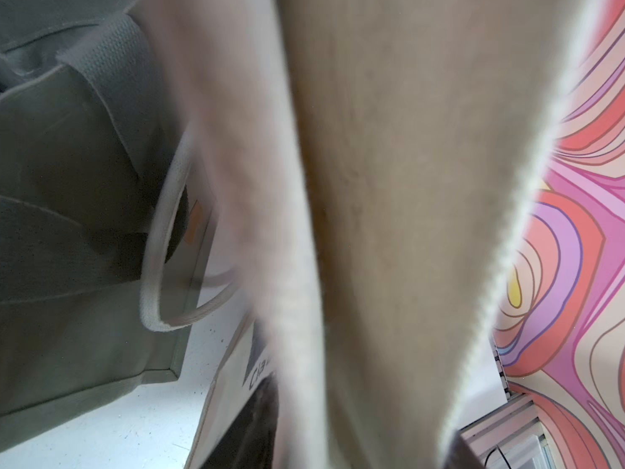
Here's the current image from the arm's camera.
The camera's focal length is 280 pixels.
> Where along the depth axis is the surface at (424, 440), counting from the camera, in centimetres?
It's roughly 5.9 cm from the lens.
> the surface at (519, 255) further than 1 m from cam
no
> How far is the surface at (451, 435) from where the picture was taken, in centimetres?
Around 5.9 cm.
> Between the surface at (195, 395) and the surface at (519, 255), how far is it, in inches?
It's about 24.9 in.
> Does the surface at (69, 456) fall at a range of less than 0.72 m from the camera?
yes
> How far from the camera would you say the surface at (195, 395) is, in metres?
Somewhere near 0.367 m.
